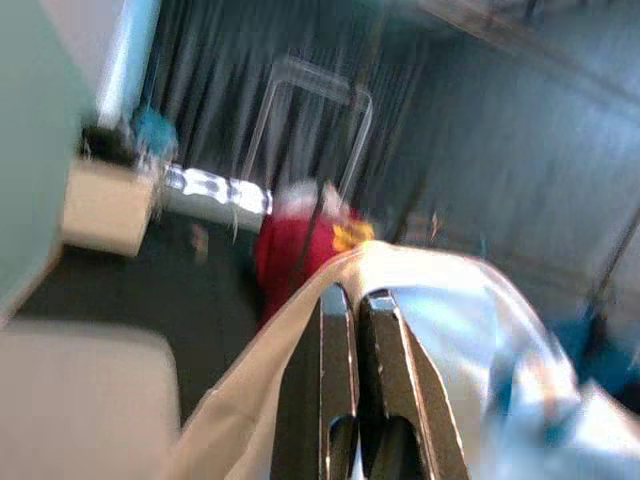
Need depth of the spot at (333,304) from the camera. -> Looks like 8.7 centimeters.
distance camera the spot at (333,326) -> Looks like 8.1 centimeters.
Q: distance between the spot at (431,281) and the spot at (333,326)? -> Straight line: 5.4 centimeters.
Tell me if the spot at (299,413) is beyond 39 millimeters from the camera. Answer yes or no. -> Yes.
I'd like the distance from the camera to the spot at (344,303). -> Close to 8.8 centimeters.
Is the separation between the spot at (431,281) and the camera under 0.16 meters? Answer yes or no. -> Yes.
